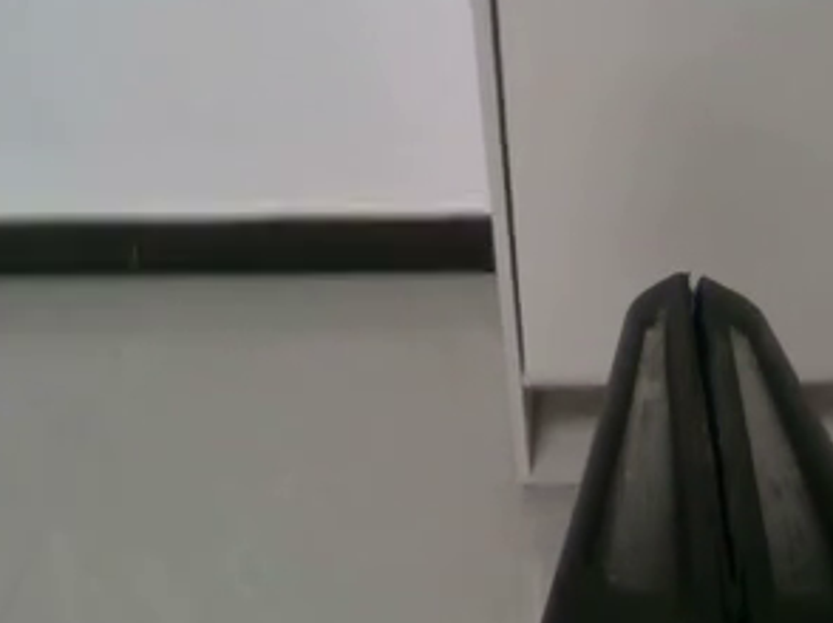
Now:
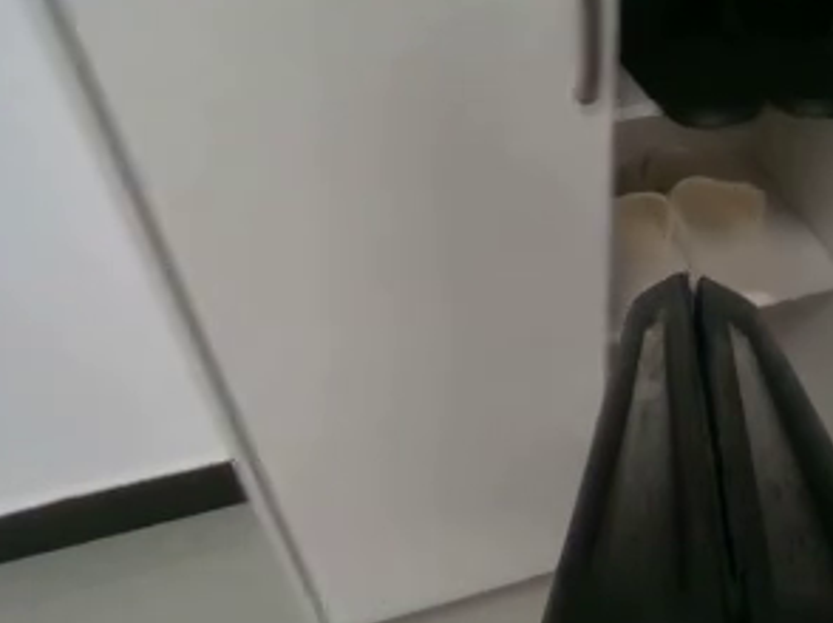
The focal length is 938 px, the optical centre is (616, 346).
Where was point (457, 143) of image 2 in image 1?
out of view
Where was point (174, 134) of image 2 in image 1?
out of view
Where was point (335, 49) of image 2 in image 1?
out of view
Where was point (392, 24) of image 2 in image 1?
out of view
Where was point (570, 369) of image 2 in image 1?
out of view
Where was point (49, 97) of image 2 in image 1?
out of view
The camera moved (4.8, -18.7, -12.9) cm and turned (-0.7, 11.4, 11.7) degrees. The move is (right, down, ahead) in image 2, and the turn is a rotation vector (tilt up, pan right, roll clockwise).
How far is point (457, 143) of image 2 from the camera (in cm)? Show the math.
In image 1: out of view, so can't triangulate
Estimated depth ≈ 45.0 cm
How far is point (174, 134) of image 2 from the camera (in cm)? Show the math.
In image 1: out of view, so can't triangulate
Estimated depth ≈ 39.4 cm
